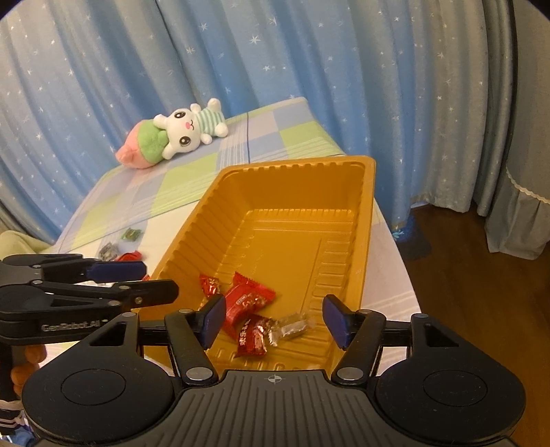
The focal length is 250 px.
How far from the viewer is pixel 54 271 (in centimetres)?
15.1

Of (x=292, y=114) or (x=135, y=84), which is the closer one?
(x=292, y=114)

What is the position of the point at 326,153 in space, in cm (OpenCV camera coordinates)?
(9.3, -14.9, 43.2)

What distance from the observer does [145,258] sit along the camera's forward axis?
39.6 centimetres

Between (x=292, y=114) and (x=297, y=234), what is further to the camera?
(x=292, y=114)

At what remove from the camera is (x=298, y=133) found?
518mm

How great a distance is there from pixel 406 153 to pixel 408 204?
10.88 inches

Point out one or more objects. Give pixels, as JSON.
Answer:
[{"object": "clear-wrapped candy", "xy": [293, 325]}]

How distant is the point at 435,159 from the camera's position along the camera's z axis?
3.301 feet

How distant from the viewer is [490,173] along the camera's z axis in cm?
85.3

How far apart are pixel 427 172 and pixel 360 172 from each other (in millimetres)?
1054

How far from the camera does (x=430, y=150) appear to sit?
3.228 feet

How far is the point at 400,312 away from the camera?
0.707ft

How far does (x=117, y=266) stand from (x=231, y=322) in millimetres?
119

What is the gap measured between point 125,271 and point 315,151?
1.205ft

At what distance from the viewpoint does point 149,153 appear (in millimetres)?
602

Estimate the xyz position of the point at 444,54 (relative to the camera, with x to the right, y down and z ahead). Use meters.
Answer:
(0.659, -0.704, 0.633)

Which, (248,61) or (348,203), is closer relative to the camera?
(348,203)
